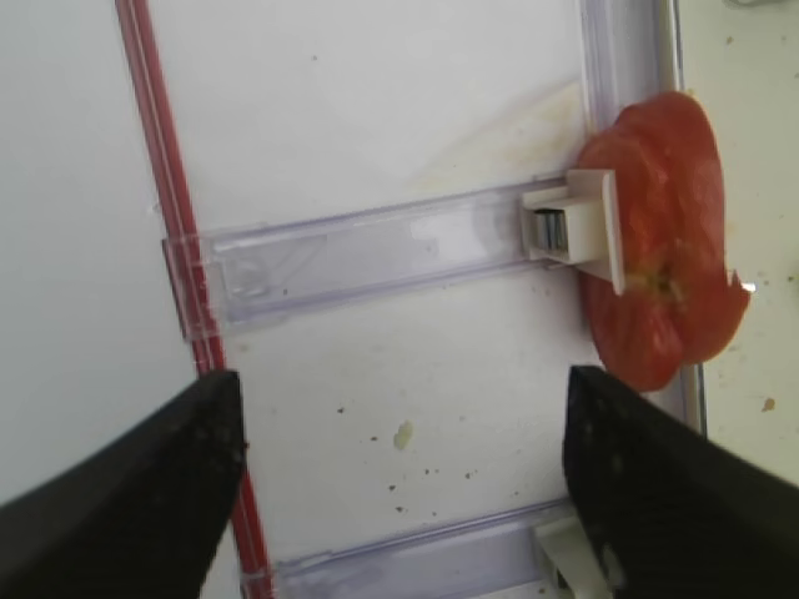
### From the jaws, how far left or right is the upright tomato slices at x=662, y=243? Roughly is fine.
right: 8 cm

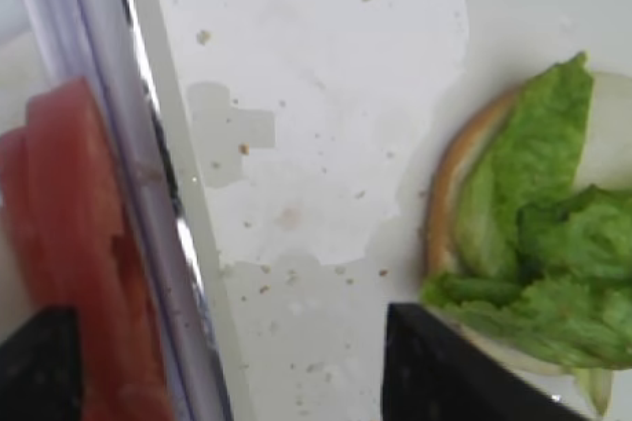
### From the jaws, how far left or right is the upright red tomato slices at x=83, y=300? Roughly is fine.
left: 3 cm

